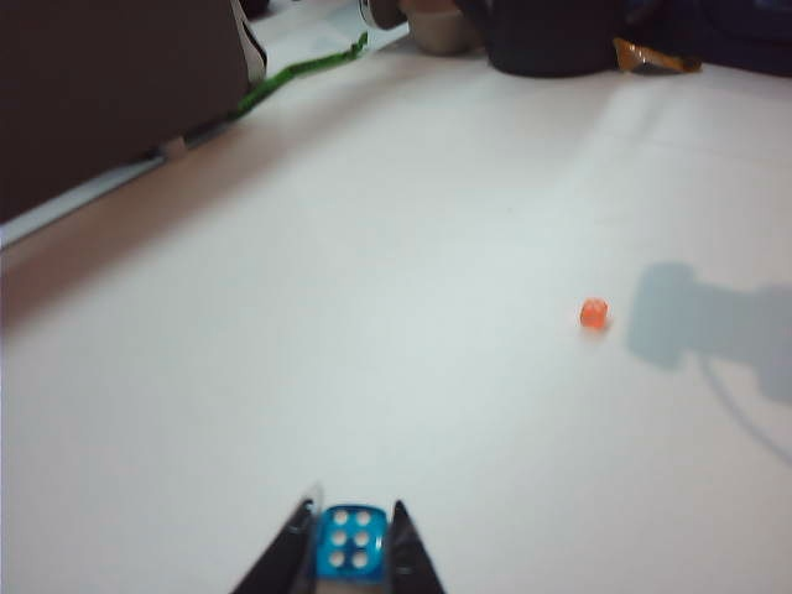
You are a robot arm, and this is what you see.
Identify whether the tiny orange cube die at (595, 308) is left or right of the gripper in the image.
Right, no doubt.
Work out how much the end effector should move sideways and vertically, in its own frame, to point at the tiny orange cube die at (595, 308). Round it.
You'd move 11 cm right and 7 cm down.
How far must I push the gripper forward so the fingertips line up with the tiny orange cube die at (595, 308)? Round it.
Estimated 20 cm.
